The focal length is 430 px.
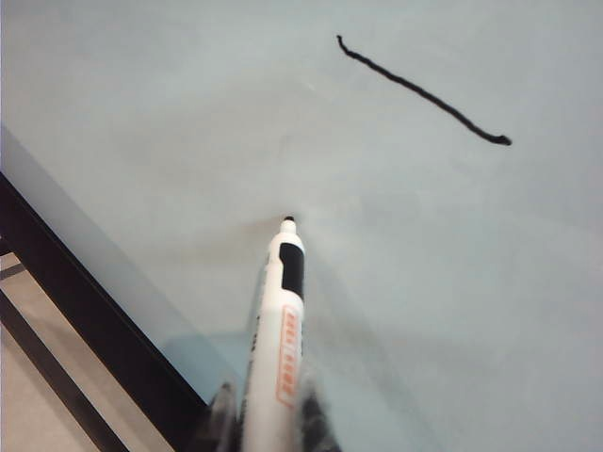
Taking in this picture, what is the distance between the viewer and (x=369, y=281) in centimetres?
17.6

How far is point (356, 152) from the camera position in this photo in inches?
6.22

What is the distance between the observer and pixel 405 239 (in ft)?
0.52

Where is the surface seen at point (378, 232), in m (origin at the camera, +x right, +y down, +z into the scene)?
(0.027, 0.003, 0.165)

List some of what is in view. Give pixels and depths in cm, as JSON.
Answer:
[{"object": "black stroke", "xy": [418, 91], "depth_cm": 13.5}]

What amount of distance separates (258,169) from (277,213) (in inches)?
0.85

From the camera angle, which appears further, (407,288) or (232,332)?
(232,332)

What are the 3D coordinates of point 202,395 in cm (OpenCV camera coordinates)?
(-8.0, 13.1, 32.8)

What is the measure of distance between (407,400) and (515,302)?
2.92 inches

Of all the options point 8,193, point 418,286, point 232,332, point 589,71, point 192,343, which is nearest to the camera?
point 589,71

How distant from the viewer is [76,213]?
0.35 metres

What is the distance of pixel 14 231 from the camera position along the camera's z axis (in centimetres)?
40.2

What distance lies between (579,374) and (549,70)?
0.09m

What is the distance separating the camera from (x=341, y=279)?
187mm

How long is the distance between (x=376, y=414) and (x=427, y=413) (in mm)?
30

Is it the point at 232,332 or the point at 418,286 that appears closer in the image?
the point at 418,286

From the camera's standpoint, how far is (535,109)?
117 mm

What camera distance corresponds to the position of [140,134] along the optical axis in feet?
0.81
